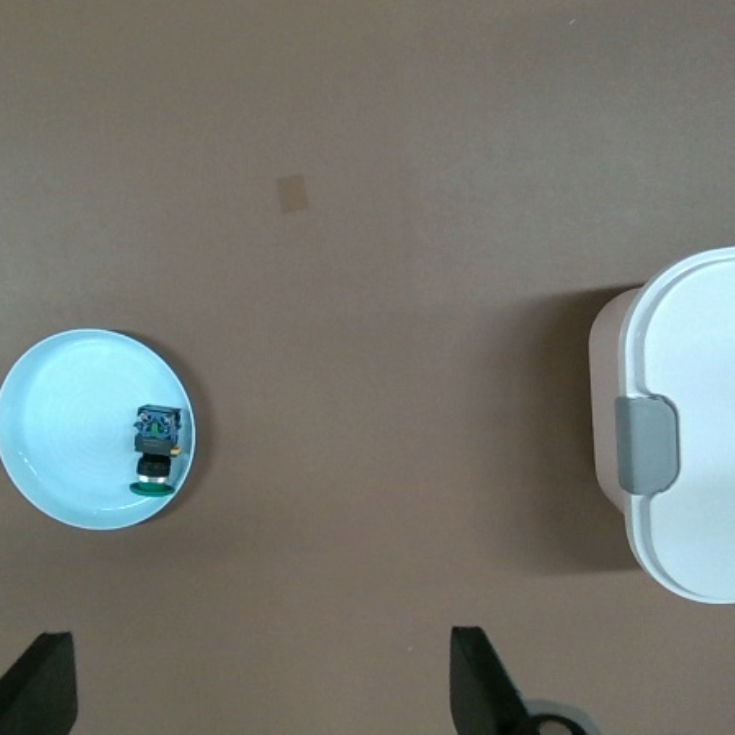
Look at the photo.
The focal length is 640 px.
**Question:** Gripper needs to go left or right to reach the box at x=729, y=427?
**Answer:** right

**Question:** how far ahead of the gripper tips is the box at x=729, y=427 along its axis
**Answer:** about 245 mm

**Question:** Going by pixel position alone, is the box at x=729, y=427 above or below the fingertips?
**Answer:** above

